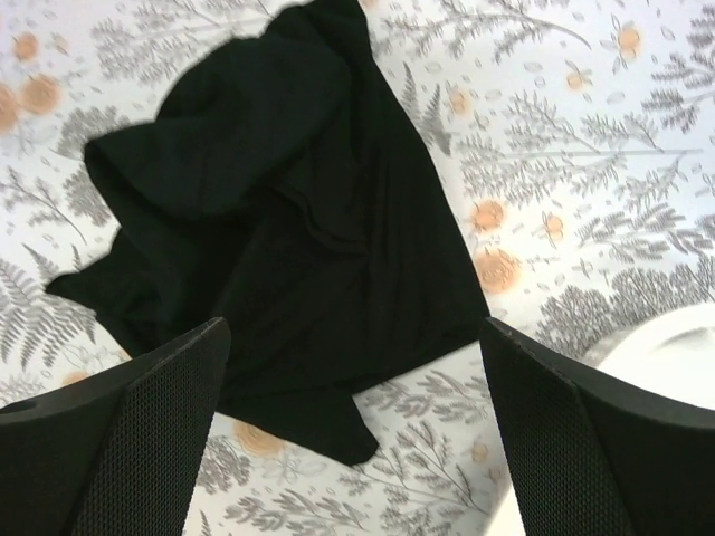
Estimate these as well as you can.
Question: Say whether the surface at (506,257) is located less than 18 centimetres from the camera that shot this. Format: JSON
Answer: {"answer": false}

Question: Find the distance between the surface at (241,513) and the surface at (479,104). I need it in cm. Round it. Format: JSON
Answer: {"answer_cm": 35}

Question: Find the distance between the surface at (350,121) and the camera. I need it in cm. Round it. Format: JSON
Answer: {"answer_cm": 27}

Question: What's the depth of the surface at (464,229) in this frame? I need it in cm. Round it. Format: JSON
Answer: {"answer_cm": 30}

